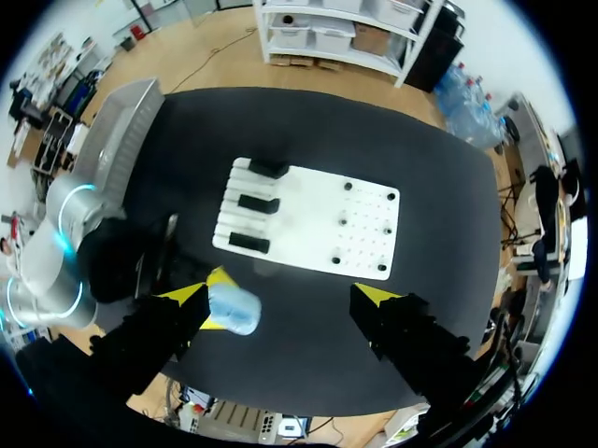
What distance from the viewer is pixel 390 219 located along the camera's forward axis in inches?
11.79

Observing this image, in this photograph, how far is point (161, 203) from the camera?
331 mm

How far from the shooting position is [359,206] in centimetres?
30.6

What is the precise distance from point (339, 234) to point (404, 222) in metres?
0.12

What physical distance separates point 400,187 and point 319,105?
0.23m

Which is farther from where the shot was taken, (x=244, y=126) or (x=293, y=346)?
(x=244, y=126)

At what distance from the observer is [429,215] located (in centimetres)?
30.0

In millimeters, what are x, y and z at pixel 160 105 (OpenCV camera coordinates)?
(-330, -294, 373)

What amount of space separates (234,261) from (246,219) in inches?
2.82

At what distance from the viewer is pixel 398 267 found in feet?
0.95

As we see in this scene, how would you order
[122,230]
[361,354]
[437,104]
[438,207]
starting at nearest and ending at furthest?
1. [361,354]
2. [438,207]
3. [122,230]
4. [437,104]

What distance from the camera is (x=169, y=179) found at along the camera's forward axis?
0.34 meters

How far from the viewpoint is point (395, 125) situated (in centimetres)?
33.4

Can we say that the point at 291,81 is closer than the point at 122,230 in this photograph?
No

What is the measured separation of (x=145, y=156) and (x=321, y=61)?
153.5cm

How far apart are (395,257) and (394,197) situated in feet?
0.33

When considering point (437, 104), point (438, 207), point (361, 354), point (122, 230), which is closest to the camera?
point (361, 354)

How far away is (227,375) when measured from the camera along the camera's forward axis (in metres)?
0.27

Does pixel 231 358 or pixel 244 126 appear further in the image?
pixel 244 126

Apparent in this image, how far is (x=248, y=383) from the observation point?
269mm

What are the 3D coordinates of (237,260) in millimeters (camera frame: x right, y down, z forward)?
(-80, 70, 308)

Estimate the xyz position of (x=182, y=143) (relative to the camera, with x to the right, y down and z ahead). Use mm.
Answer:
(-218, -156, 350)

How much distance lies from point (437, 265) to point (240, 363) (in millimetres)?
406
